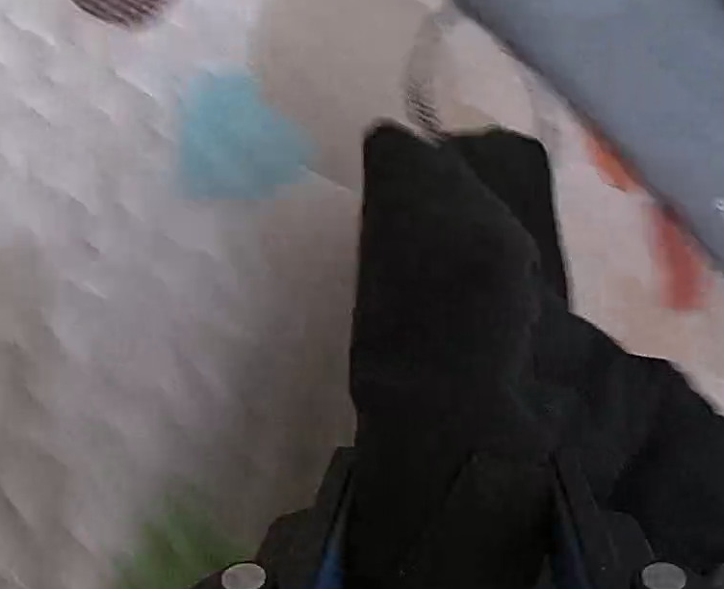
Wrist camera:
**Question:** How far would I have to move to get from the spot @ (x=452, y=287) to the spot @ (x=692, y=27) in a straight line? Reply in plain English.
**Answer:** 11.8 in or so.

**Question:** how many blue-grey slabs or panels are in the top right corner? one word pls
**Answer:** One

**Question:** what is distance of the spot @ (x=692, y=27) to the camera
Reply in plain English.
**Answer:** Approximately 11.8 in.

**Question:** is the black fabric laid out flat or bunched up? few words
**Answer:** bunched up, not flat

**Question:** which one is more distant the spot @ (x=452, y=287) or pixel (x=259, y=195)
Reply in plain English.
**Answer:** That's pixel (x=259, y=195).

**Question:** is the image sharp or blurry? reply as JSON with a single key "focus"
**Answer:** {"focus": "blurry"}

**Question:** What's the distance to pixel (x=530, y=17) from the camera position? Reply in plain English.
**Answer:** 11.7 in.

